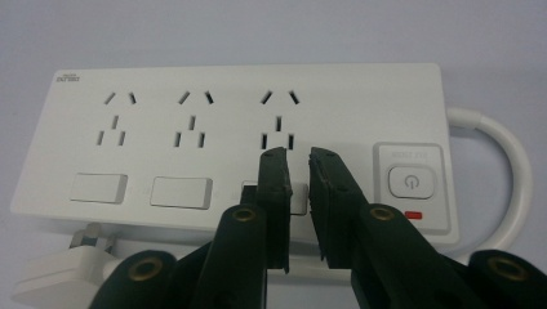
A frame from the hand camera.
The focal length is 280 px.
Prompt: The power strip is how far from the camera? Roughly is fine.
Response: The power strip appears at a camera distance of 14 centimeters.

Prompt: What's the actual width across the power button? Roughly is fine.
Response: The physical width of the power button comes out to 2 centimeters.

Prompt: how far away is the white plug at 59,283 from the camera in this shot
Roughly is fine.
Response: Measured from the camera, the white plug at 59,283 is 12 centimeters away.

